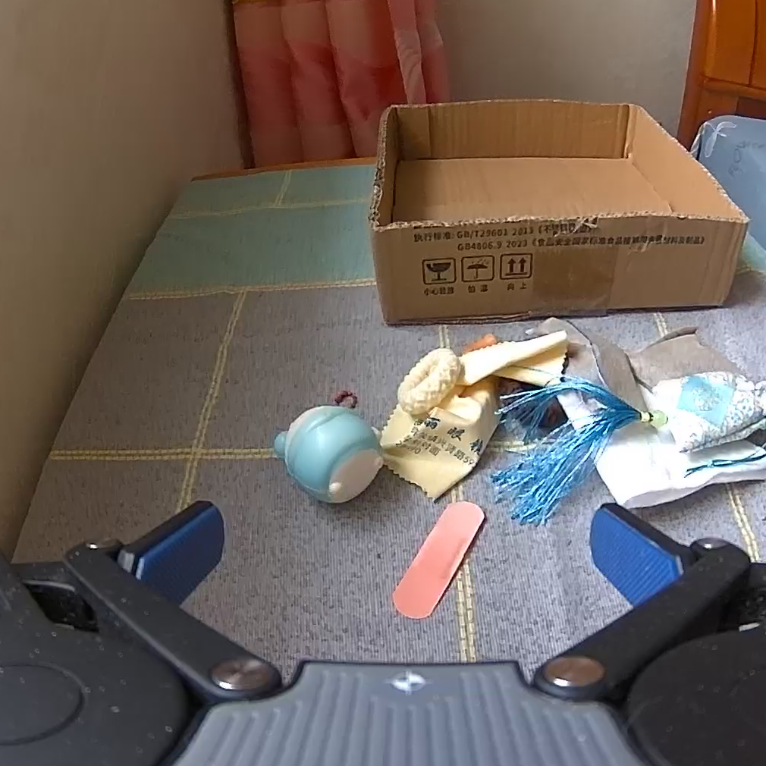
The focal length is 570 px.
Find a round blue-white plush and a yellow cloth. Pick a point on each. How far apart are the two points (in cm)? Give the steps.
Round blue-white plush: pixel (328, 451), depth ≈ 25.9 cm
Yellow cloth: pixel (433, 451), depth ≈ 29.8 cm
Offset in the image plane ≈ 5.1 cm
Depth offset = 29.8 - 25.9 = 3.9 cm
Distance = sqrt(offset in the image plane^2 + depth offset^2) = sqrt(5.1^2 + 3.9^2) = 6.4 cm
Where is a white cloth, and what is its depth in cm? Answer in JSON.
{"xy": [643, 472], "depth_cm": 25.9}
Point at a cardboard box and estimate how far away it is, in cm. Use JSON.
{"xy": [471, 239], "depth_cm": 33.2}
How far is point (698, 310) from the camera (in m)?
0.374
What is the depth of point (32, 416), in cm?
31.8
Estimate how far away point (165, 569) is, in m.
0.102
